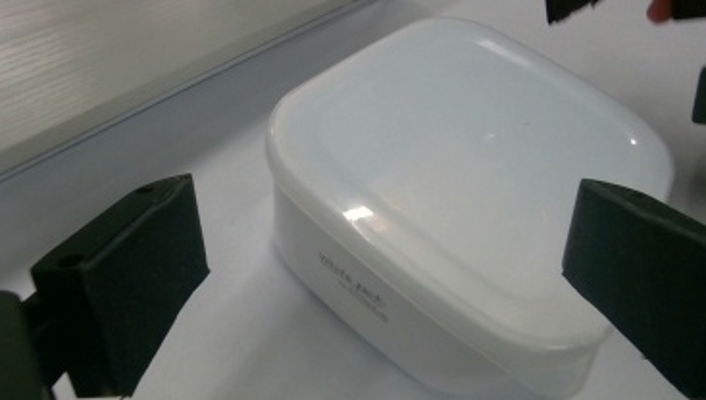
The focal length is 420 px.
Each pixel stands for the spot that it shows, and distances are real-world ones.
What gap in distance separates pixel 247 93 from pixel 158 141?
0.054 metres

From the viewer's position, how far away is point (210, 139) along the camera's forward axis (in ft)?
0.659

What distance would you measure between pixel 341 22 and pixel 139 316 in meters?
0.254

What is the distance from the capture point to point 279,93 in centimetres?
23.0

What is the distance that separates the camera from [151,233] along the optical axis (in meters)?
0.076

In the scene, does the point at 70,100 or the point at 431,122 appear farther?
the point at 70,100

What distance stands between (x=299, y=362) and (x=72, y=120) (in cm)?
13.7

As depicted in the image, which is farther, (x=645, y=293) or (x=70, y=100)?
(x=70, y=100)

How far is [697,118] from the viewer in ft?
0.450

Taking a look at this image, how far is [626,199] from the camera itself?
0.081 meters

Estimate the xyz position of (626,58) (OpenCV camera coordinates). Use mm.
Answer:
(215, -111, 326)

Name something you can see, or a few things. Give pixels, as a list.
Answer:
- container [466,197]

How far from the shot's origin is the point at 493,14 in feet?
1.081

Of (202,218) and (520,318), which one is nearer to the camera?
(520,318)

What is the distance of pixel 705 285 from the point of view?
62 millimetres

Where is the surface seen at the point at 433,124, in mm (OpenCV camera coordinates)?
(28, -26, 143)

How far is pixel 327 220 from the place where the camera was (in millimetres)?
119

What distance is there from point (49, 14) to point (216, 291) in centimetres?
17.5
